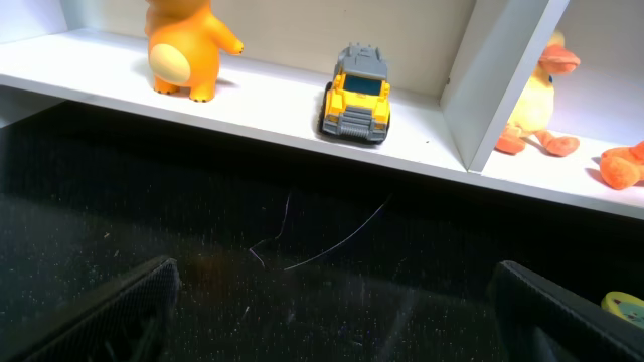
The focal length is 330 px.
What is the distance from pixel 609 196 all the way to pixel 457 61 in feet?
0.675

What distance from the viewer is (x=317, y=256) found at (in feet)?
0.986

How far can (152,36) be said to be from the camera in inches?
11.68

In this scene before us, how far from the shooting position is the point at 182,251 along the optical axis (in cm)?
28.3

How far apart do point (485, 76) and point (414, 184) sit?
0.166 meters

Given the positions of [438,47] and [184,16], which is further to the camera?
[438,47]

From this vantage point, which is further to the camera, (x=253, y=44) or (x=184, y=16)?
(x=253, y=44)

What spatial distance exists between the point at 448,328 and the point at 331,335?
0.096 metres

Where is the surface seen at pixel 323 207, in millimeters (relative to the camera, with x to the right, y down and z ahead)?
(10, 29, 361)

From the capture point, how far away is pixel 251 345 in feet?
0.738

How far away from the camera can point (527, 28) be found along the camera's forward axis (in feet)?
0.764

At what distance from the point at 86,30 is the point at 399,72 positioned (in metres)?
0.450

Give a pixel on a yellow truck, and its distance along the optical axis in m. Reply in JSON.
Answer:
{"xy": [357, 96], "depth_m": 0.280}

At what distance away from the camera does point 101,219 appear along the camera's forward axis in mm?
299

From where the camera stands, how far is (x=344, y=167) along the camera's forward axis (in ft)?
1.423

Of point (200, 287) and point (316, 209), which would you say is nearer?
point (200, 287)

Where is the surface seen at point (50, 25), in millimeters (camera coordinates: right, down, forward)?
(-349, -207, 427)

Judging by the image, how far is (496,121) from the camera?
260 millimetres
